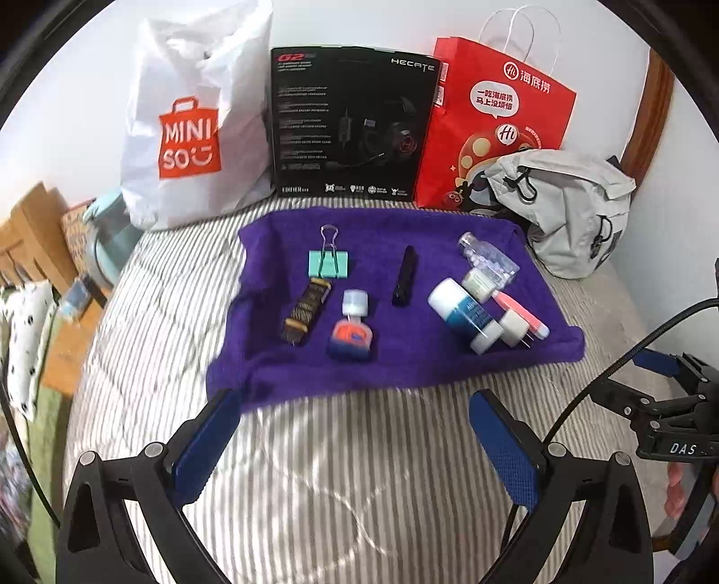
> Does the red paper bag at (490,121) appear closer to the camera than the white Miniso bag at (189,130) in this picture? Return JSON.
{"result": false}
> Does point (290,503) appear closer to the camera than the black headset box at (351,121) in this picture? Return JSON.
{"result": true}
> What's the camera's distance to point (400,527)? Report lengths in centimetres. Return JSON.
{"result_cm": 16.1}
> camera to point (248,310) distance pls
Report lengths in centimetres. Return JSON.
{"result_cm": 22.4}
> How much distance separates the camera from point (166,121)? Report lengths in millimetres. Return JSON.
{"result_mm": 208}
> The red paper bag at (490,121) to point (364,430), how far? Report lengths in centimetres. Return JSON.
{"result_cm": 39.7}
